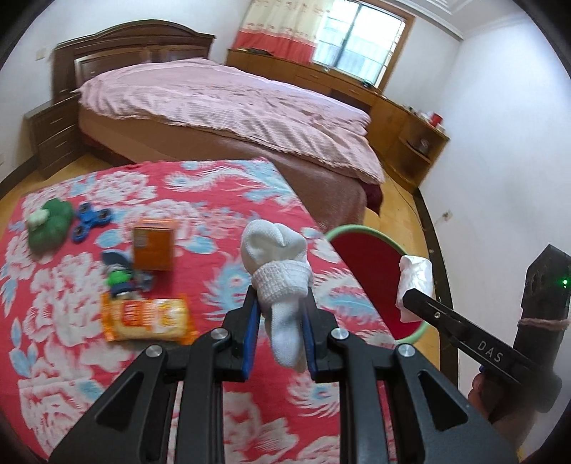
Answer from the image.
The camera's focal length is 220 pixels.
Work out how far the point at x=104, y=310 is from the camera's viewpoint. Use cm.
15.3 centimetres
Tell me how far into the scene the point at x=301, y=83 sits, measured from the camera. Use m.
2.471 metres
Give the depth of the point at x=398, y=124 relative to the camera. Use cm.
218.3 centimetres
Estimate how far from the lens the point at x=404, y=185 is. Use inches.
86.0 inches
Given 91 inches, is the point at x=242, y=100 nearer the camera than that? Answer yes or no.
Yes
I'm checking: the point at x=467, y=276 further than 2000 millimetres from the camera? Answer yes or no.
No
